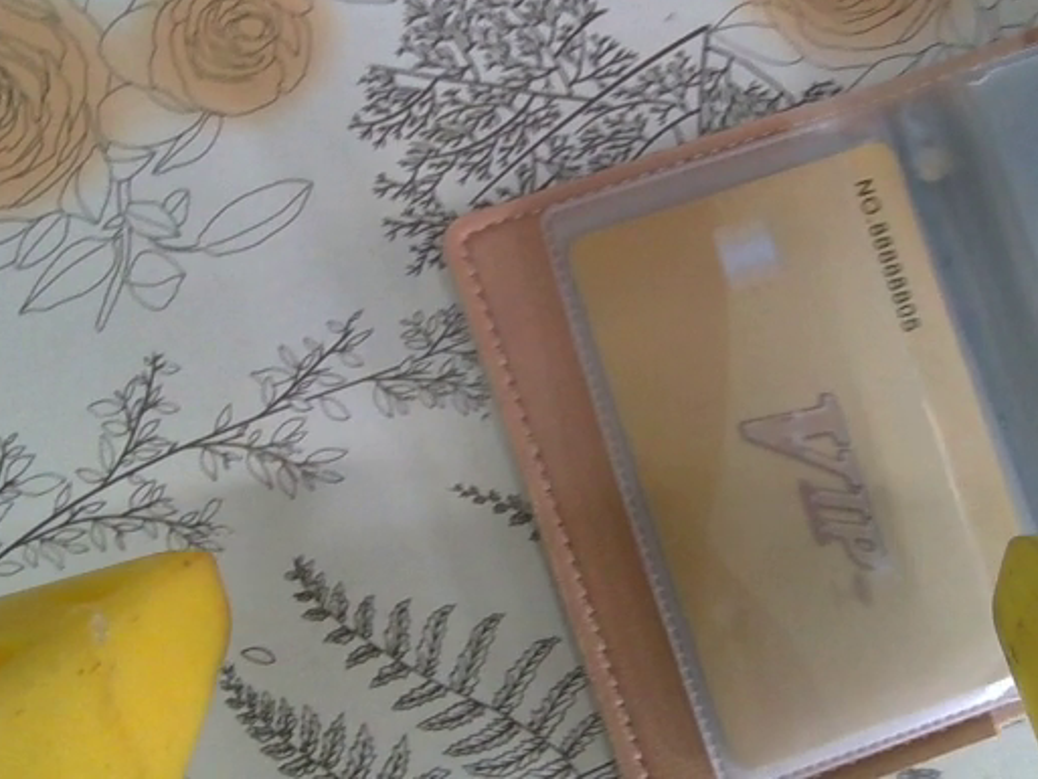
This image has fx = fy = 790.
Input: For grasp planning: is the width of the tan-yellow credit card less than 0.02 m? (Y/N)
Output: N
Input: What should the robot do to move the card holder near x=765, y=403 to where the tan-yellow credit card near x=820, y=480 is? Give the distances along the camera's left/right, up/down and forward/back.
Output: 0.009 m to the right; 0.012 m down; 0.000 m forward
